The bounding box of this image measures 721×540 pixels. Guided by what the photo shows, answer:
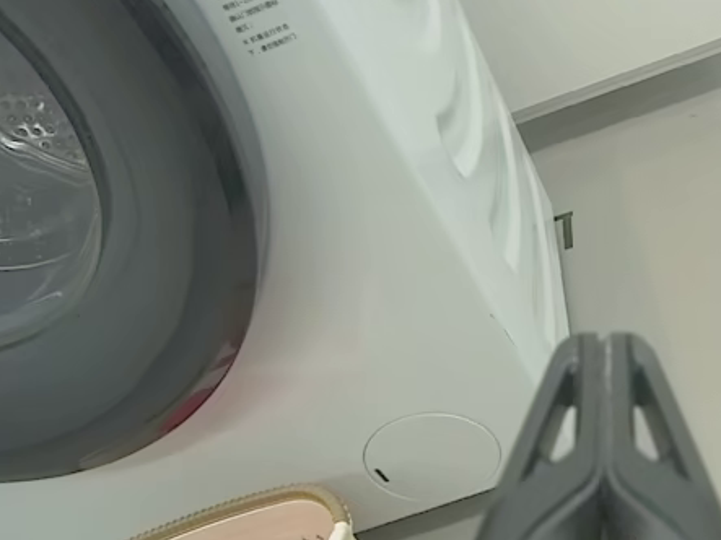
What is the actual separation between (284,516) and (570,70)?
2.283ft

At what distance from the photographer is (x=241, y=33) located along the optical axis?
44.3 cm

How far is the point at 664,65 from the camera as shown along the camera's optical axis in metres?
1.014

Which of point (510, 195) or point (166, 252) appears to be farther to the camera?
point (510, 195)

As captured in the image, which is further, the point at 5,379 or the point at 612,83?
the point at 612,83

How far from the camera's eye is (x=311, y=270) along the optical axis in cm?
53.0

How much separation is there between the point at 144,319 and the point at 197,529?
0.196 meters

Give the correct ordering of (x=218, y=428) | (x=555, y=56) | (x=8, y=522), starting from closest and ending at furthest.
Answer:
1. (x=218, y=428)
2. (x=8, y=522)
3. (x=555, y=56)

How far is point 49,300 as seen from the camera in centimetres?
58.9

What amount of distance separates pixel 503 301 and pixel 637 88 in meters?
0.713

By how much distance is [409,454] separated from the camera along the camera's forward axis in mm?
625

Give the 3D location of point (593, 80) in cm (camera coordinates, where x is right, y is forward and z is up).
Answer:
(30.3, 104.4, 25.5)

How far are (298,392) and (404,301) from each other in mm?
112

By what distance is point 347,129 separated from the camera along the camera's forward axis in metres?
0.468

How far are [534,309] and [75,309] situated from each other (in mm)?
315

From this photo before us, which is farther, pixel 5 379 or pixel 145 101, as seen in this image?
pixel 5 379

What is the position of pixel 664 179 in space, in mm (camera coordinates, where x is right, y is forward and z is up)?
(357, 920, 110)

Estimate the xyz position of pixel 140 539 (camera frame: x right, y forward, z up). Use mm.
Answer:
(-157, 648, -198)

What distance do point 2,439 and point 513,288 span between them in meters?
0.356

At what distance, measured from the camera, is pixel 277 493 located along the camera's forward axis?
60.6cm

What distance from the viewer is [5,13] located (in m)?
0.448

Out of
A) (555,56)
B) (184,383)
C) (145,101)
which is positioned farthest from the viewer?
(555,56)

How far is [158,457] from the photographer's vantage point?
647 millimetres
